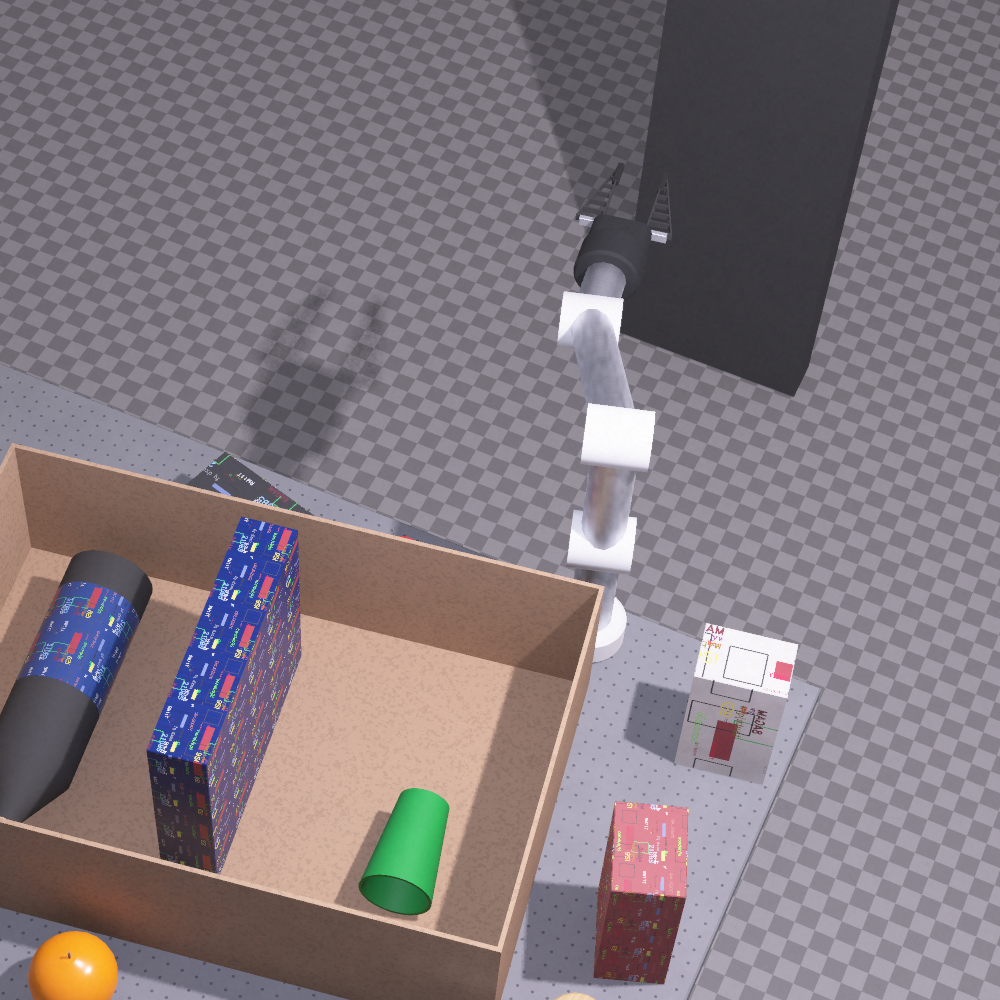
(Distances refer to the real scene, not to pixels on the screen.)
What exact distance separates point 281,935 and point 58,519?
1.762 ft

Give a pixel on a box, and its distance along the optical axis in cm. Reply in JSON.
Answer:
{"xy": [736, 703], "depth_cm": 225.6}

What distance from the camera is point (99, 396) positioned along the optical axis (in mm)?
3675

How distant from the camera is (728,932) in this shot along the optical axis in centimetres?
318.2

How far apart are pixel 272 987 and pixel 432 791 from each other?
0.836 feet

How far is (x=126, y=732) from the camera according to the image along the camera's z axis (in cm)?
234.6

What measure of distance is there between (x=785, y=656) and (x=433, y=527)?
1359mm

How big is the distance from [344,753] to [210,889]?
292 millimetres

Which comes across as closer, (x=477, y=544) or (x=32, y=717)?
(x=32, y=717)

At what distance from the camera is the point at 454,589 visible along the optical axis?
2340 mm

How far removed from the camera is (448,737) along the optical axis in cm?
236.4

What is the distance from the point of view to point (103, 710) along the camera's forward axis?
2360 millimetres

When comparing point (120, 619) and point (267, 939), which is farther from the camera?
point (120, 619)

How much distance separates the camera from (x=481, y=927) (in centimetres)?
224.0

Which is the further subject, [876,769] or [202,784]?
[876,769]

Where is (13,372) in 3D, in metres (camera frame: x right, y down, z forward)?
(-0.534, -0.140, 2.618)

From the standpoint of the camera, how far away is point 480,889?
2.264 meters

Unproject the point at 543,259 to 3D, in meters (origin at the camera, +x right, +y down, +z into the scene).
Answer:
(0.071, -0.394, 3.904)
